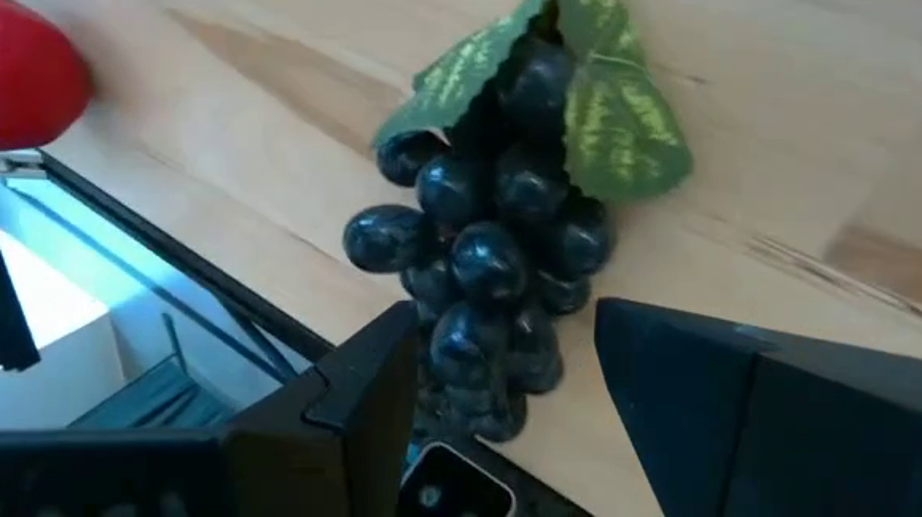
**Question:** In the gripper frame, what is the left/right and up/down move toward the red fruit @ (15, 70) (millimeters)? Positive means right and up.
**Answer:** -194, 44

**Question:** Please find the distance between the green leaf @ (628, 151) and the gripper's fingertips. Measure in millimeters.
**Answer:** 46

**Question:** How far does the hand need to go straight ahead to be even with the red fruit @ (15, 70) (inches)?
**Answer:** 4.8

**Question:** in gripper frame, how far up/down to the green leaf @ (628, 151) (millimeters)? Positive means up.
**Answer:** 32

